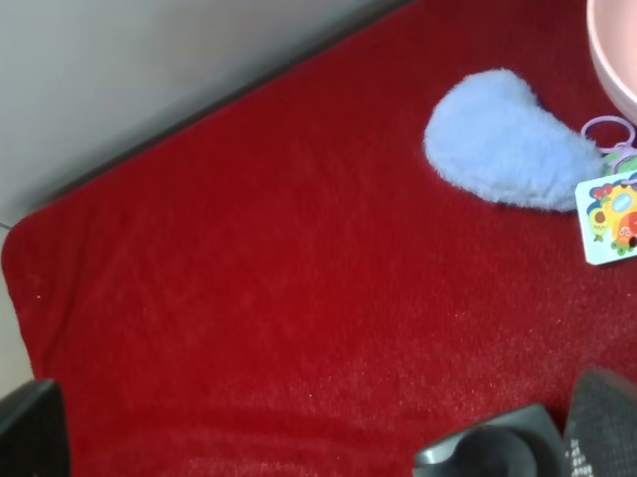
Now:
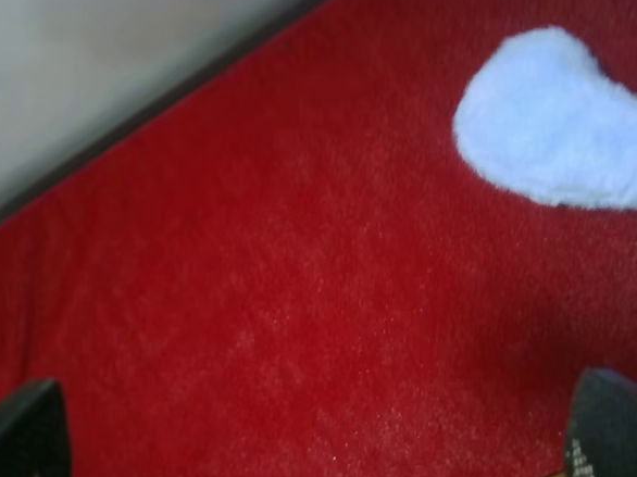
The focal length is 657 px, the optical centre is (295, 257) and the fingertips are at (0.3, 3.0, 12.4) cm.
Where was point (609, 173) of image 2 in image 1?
[534, 176]
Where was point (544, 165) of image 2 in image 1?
[486, 167]
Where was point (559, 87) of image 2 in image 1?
[503, 113]
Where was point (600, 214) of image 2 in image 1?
[531, 212]
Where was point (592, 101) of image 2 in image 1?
[526, 124]
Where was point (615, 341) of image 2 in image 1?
[540, 315]
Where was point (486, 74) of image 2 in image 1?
[450, 99]
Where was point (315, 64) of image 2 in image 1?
[327, 88]
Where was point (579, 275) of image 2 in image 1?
[515, 261]
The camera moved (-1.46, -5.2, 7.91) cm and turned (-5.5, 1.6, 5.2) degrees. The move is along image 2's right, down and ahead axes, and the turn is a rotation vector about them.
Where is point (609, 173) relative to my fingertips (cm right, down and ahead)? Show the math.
Same point in image 1: (534, 176)
Lens distortion: small
Corrected for the turn = (534, 176) rotated by (5.5, -1.6, -5.2) degrees = (506, 91)
Parallax in x = 506 − 609 = -103 px
Pixels from centre = 506 − 295 = 211 px
Depth = (focal length × move right − pixels from centre × move ahead) / parallax = (657 × (-1.46) − 211 × 7.91) / (-103) = (-959.22 − 1669.01) / (-103) = -2628.23 / (-103) = 25.5 cm
Right of the camera ≈ 12.0 cm
Down from the camera ≈ -3.2 cm
Offset = (right, down, depth) − fingertips = (12.0, -3.2, 25.5) − (0.3, 3.0, 12.4) = (11.7, -6.2, 13.1) cm
Between the fingers? no
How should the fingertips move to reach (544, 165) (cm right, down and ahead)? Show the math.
Same point in image 1: (486, 167)
Lens distortion: small
Corrected for the turn = (486, 167) rotated by (5.5, -1.6, -5.2) degrees = (458, 86)
Parallax in x = 458 − 544 = -86 px
Pixels from centre = 458 − 295 = 163 px
Depth = (focal length × move right − pixels from centre × move ahead) / parallax = (657 × (-1.46) − 163 × 7.91) / (-86) = (-959.22 − 1289.33) / (-86) = -2248.55 / (-86) = 26.1 cm
Right of the camera = (x − centre x) × depth / focal length = (544 − 295) × 26.1 / 657 = 9.9 cm
Down from the camera = (y − centre y) × depth / focal length = (165 − 257) × 26.1 / 657 = -3.7 cm
Offset = (right, down, depth) − fingertips = (9.9, -3.7, 26.1) − (0.3, 3.0, 12.4) = (9.6, -6.7, 13.7) cm
Between the fingers? no
